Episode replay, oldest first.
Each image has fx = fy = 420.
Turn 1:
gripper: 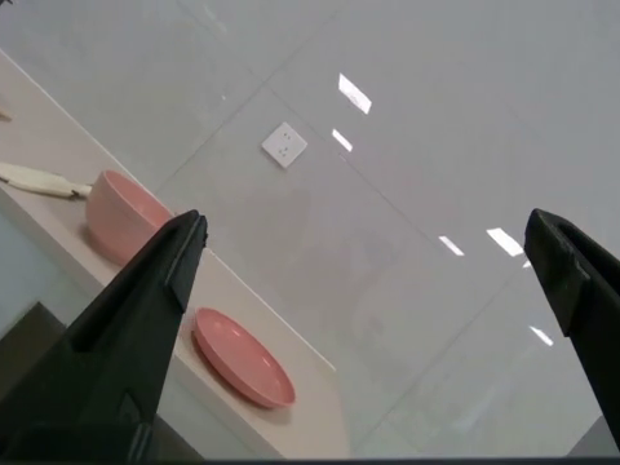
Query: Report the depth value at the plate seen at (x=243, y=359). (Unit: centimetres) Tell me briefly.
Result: Looks like 58.4 centimetres.
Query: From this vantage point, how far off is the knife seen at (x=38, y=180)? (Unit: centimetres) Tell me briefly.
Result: 52.0 centimetres.
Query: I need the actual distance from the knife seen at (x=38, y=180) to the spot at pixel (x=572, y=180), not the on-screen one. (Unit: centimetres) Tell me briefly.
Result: The distance is about 113.9 centimetres.
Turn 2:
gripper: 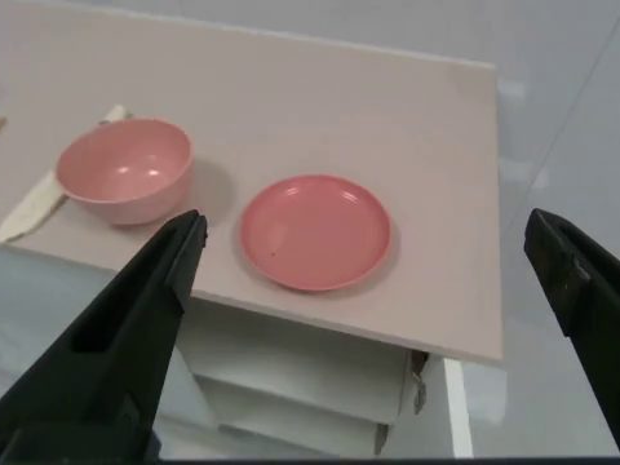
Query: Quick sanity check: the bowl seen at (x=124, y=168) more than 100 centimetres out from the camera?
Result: no
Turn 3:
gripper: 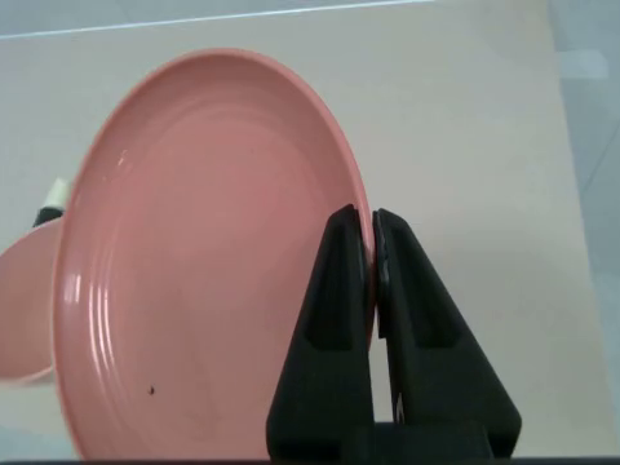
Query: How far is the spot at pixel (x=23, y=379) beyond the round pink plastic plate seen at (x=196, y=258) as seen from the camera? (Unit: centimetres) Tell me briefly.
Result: That's about 15.5 centimetres.
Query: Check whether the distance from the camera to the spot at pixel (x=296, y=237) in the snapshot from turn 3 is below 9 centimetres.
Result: no
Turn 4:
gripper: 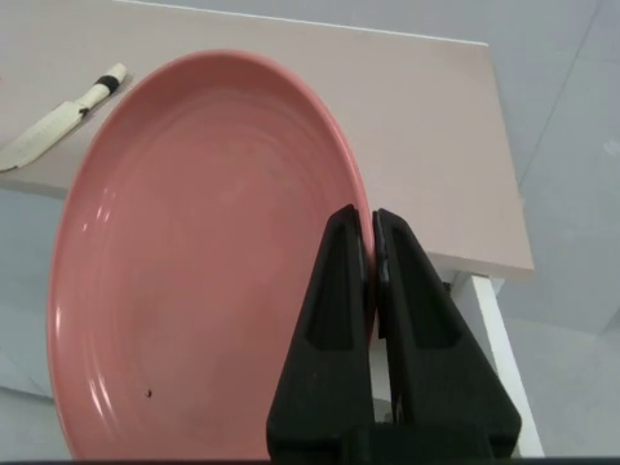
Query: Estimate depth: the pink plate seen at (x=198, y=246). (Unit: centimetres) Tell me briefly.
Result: Depth: 18.0 centimetres.
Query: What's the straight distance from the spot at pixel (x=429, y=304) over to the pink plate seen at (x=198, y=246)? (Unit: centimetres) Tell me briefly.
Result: It comes to 11.6 centimetres.
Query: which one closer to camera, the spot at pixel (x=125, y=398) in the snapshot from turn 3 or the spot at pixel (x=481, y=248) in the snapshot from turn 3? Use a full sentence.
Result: The spot at pixel (x=125, y=398) in the snapshot from turn 3 is closer to the camera.
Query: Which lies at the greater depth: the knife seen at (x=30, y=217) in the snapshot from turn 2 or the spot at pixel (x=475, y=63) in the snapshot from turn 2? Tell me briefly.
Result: the spot at pixel (x=475, y=63) in the snapshot from turn 2
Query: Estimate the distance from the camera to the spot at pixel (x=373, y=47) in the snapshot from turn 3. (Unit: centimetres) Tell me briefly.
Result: It's roughly 54.0 centimetres from the lens.
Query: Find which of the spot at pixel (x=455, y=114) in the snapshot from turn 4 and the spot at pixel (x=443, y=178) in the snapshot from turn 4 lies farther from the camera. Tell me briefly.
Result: the spot at pixel (x=455, y=114) in the snapshot from turn 4
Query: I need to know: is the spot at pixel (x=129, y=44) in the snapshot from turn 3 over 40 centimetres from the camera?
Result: yes
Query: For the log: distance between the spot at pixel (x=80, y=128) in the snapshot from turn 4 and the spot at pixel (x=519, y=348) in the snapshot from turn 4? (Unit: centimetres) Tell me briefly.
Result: Somewhere around 117.1 centimetres.
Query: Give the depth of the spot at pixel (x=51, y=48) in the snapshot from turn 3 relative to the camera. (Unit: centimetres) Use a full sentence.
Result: The spot at pixel (x=51, y=48) in the snapshot from turn 3 sits about 74.7 centimetres away.
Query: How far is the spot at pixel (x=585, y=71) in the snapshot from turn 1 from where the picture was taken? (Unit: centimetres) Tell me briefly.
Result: 105.9 centimetres or so.
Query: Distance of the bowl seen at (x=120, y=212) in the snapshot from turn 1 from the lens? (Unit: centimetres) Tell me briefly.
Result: Close to 50.4 centimetres.
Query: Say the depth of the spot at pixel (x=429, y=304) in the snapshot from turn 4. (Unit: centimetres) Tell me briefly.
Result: Roughly 9.0 centimetres from the viewpoint.
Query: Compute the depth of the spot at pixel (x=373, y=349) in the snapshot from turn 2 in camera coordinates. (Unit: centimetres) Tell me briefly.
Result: Maybe 76.6 centimetres.
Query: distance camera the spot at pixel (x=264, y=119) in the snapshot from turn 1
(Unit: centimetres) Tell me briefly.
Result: It's roughly 110.0 centimetres from the lens.
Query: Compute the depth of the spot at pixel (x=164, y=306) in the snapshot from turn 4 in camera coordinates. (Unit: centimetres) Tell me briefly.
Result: The depth is 18.5 centimetres.
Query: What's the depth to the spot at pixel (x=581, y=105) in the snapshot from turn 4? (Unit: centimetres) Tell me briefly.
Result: It's 82.9 centimetres away.
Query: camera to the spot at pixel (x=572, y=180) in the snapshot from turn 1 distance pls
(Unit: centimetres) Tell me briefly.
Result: Roughly 104.9 centimetres.
